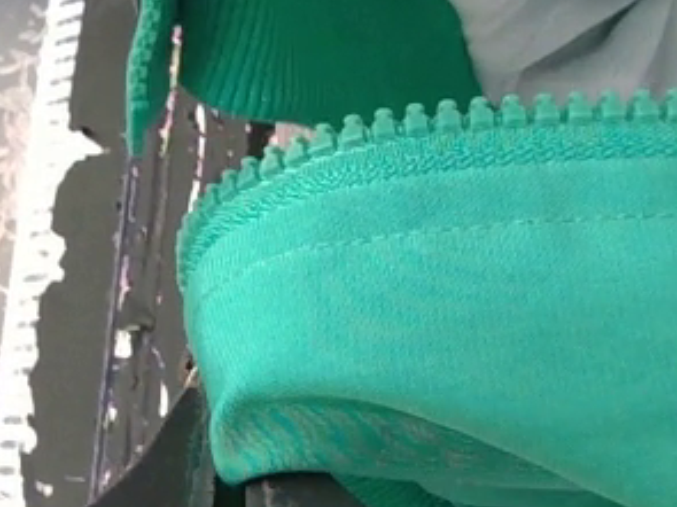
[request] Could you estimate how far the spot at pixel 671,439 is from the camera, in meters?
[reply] Somewhere near 0.10 m.
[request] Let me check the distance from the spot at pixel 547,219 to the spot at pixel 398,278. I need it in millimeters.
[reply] roughly 16 mm
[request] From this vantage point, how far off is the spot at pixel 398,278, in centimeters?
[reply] Approximately 10 cm.
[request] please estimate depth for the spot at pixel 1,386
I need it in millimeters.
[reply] Looks like 435 mm.
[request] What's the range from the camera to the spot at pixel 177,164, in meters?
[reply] Roughly 0.43 m from the viewpoint.
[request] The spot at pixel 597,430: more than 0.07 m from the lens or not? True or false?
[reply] true
